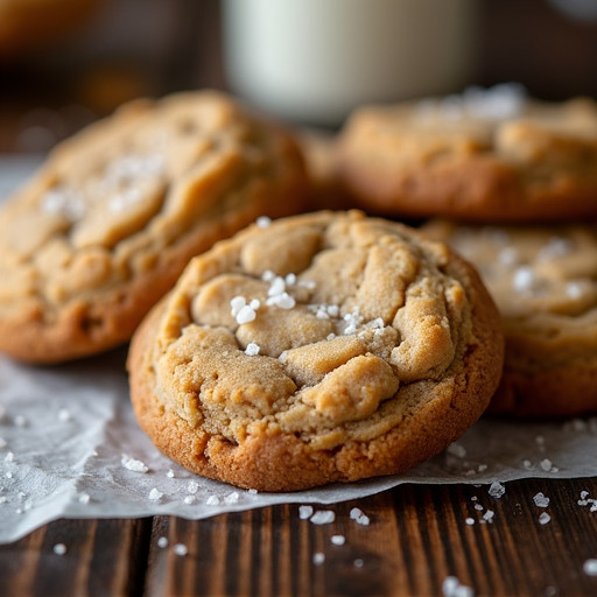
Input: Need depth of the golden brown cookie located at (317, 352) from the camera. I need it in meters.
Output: I'd estimate 0.283 m.
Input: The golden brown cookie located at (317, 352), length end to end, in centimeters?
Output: I'd put the golden brown cookie located at (317, 352) at 7.8 cm.
